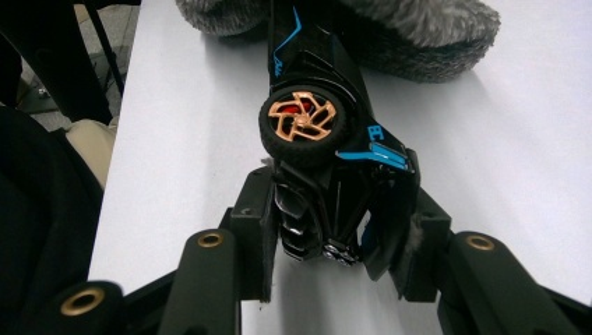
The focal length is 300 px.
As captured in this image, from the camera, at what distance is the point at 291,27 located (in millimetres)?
101

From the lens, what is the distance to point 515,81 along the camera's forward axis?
16.3 cm

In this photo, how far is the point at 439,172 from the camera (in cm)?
13.6

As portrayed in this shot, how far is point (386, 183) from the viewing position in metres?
0.08

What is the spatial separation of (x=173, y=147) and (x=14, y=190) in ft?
0.48

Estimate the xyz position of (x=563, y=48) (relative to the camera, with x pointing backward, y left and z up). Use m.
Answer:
(-0.175, -0.156, 0.070)

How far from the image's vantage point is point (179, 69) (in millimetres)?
185

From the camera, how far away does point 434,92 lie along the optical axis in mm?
163

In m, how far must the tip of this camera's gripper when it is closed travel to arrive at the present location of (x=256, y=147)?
0.05

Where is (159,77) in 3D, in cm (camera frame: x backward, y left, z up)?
(-18.2, 8.1, 5.5)

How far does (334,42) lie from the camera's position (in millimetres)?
98

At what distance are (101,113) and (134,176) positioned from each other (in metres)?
0.38

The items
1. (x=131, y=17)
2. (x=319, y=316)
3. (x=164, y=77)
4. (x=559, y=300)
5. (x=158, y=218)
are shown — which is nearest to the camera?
(x=559, y=300)

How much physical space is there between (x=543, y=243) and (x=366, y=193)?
0.292 feet

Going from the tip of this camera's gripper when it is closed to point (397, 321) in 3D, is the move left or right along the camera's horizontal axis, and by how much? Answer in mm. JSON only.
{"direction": "right", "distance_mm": 27}

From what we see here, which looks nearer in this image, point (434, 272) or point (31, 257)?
point (434, 272)

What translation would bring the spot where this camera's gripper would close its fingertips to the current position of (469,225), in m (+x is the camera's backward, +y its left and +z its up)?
(-0.010, -0.062, -0.015)

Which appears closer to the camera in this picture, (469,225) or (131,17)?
(469,225)

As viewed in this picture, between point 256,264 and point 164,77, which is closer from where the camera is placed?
point 256,264

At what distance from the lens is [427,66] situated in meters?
0.16

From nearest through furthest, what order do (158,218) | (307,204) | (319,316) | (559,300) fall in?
(559,300) < (307,204) < (319,316) < (158,218)

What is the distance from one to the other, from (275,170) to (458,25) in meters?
0.12

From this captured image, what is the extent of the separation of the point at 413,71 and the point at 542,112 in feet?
0.22

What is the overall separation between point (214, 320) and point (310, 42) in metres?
0.08

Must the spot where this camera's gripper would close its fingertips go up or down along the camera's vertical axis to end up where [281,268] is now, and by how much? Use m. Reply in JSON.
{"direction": "down", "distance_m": 0.031}

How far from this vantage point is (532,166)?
135 mm

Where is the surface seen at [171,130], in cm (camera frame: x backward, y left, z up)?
(-15.9, 6.5, 2.0)
